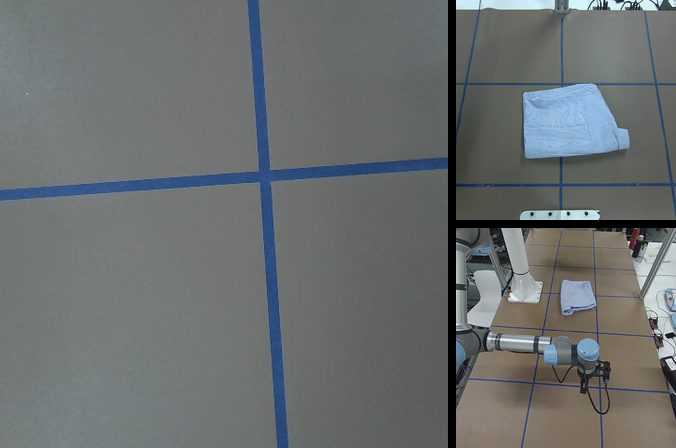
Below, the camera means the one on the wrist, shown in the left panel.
camera-to-spot at pixel <393, 108> distance: 38.2 cm
the tape cross at pixel <263, 176> depth from viewpoint: 39.1 cm
the tape cross at pixel <263, 176> distance from the spot at pixel <358, 243>: 10.3 cm
the spot at pixel <358, 243> observed depth: 38.2 cm
range to the spot at pixel <6, 208>: 41.0 cm
